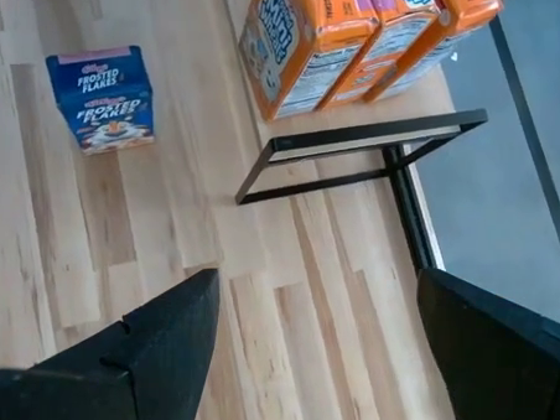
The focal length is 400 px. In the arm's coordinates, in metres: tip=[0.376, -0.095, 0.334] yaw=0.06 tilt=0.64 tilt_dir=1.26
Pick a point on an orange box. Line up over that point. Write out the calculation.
Orange box: at (309, 27)
Where the gripper would land: (211, 304)
Error right in the image ≈ 0.025 m
Error up in the image ≈ 0.147 m
Image right, in the arm's axes = (cos(yaw), sin(yaw)) = (cos(0.06), sin(0.06)) = (0.998, 0.060)
Image up, in the arm's axes = (-sin(yaw), cos(yaw)) = (-0.060, 0.998)
Move = error right × image right + error up × image up = 0.025 × (0.998, 0.060) + 0.147 × (-0.060, 0.998) = (0.016, 0.148) m
Goal = tip + move = (0.376, -0.095) + (0.016, 0.148) = (0.392, 0.053) m
Length of the move = √(0.016² + 0.148²) = 0.149 m
Already lined up (within 0.02 m)? 0.149 ≥ 0.02, so no
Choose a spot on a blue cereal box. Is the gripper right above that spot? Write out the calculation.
Blue cereal box: at (99, 78)
Where the gripper would land: (211, 304)
Error right in the image ≈ -0.107 m
Error up in the image ≈ 0.173 m
Image right, in the arm's axes = (cos(yaw), sin(yaw)) = (cos(0.06), sin(0.06)) = (0.998, 0.060)
Image up, in the arm's axes = (-sin(yaw), cos(yaw)) = (-0.060, 0.998)
Move = error right × image right + error up × image up = -0.107 × (0.998, 0.060) + 0.173 × (-0.060, 0.998) = (-0.117, 0.166) m
Goal = tip + move = (0.376, -0.095) + (-0.117, 0.166) = (0.259, 0.071) m
Length of the move = √((-0.117)² + 0.166²) = 0.203 m
Lined up (within 0.02 m)? 0.203 ≥ 0.02, so no
